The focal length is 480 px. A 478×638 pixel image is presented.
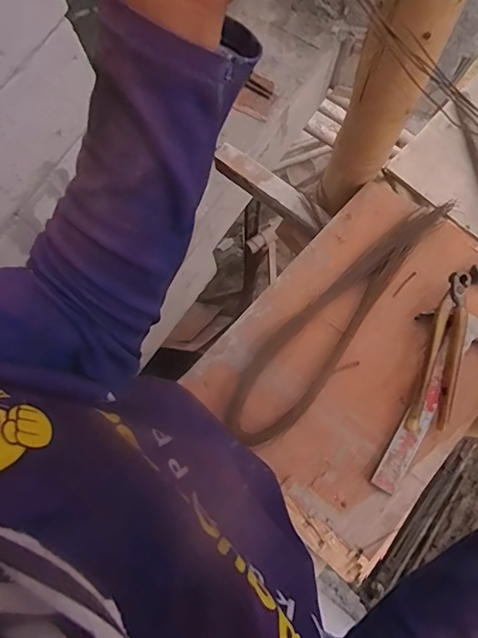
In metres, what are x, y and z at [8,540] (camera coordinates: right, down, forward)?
(-0.071, 0.068, 0.149)

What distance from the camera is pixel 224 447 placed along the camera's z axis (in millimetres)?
524

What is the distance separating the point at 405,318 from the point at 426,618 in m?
0.449

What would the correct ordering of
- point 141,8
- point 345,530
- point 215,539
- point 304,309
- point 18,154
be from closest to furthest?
point 141,8
point 215,539
point 345,530
point 304,309
point 18,154

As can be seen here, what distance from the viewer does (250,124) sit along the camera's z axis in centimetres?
166.5

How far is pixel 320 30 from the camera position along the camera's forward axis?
5.496 feet

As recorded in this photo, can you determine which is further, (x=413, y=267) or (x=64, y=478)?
(x=413, y=267)

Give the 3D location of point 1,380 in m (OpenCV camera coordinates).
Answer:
(-0.123, 0.032, 0.252)

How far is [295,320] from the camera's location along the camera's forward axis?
0.682 m

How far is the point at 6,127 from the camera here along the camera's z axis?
714mm

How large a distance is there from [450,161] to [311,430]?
0.473 metres

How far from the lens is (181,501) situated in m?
0.299

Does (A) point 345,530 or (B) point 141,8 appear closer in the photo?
(B) point 141,8

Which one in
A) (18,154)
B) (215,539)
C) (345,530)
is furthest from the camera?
(18,154)

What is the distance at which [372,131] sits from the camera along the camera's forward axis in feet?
2.104

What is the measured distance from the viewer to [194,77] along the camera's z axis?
0.248 metres

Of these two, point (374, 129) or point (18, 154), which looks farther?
point (18, 154)

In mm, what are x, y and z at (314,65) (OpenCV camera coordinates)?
(270, -905, 1732)

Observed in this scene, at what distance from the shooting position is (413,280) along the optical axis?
711 mm

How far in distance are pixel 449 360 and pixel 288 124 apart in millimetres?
1402

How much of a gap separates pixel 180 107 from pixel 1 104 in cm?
55.8

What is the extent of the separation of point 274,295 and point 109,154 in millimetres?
447

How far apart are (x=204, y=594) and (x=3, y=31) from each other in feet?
2.253
